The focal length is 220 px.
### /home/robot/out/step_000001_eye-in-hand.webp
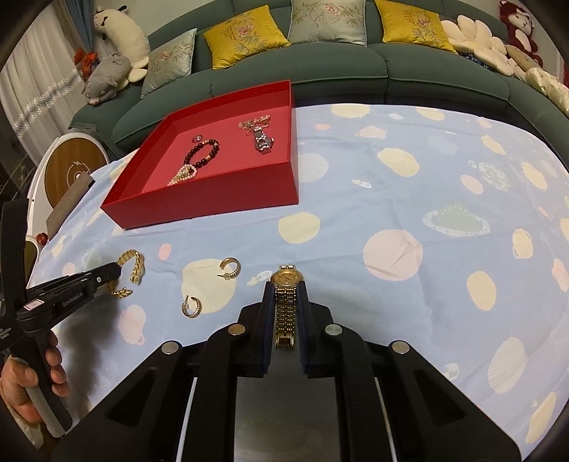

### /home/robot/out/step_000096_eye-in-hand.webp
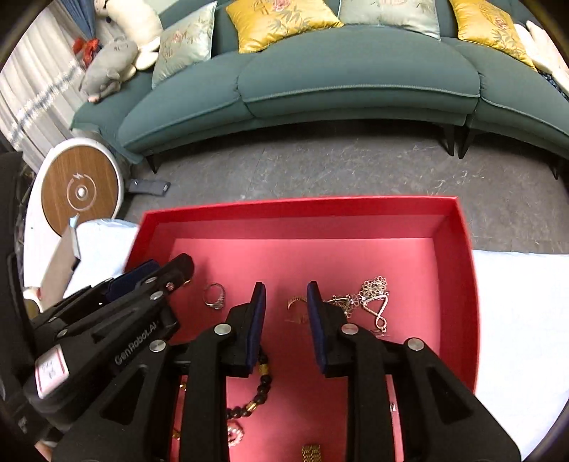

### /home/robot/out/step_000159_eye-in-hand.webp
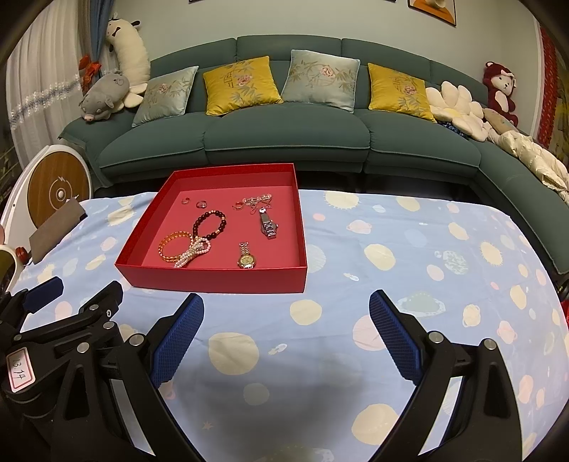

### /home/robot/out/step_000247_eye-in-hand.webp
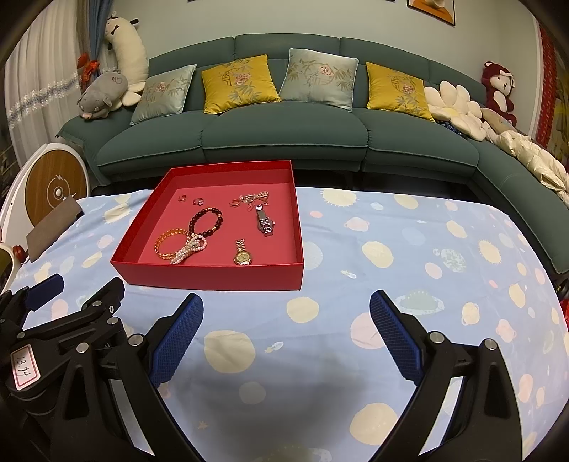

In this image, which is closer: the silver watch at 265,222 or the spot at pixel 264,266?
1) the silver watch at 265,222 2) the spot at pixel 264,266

2

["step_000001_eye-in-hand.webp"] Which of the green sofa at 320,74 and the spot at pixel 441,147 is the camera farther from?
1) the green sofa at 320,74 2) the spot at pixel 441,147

1

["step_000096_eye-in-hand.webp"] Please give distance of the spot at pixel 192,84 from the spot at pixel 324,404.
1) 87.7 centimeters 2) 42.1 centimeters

1

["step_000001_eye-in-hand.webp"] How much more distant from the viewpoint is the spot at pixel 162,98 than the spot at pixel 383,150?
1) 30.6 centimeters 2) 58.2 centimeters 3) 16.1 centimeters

2

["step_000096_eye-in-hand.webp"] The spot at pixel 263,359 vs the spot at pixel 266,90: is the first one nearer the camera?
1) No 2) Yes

2

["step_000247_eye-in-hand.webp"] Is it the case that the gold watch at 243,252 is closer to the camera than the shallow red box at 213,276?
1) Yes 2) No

2

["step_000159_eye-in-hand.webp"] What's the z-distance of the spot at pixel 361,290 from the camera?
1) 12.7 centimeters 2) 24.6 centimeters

2

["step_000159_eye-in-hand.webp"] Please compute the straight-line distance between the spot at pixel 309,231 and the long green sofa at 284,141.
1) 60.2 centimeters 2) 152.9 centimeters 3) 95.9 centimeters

1

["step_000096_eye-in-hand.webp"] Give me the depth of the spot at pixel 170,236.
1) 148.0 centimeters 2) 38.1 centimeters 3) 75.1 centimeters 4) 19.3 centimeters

4

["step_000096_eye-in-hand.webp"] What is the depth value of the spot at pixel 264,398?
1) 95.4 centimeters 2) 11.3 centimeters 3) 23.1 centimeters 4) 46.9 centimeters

2

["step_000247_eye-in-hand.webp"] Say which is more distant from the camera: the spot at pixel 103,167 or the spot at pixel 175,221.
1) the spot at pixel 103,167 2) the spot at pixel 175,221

1

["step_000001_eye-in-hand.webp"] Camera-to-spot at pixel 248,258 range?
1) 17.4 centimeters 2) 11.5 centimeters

1

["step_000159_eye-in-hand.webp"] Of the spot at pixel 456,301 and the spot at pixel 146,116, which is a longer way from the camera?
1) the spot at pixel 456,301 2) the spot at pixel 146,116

2

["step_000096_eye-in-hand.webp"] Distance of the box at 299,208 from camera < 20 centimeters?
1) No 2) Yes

2

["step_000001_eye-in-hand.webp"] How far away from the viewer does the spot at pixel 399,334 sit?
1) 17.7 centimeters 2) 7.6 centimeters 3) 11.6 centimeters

3

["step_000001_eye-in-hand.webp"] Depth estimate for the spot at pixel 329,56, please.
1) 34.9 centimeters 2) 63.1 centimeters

2

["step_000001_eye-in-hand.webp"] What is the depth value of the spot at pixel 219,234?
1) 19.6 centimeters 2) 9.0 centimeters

1

